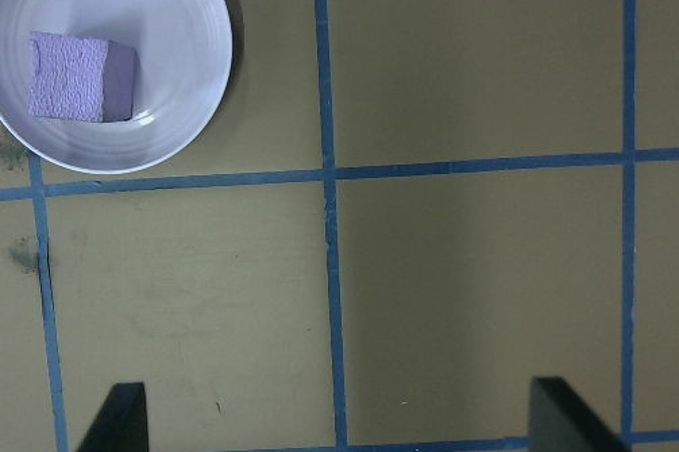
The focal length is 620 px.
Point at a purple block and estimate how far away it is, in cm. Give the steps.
Pixel: (84, 77)
Endpoints: (32, 73), (134, 83)
Size in the image = sqrt((134 - 32)**2 + (83 - 73)**2) = 102 px
True size ~ 7.8 cm
Depth = focal length * true size / size in the image = 620 * 7.8 / 102 = 47.4 cm
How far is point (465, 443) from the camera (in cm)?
53.1
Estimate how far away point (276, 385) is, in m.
0.530
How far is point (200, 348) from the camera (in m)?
0.529
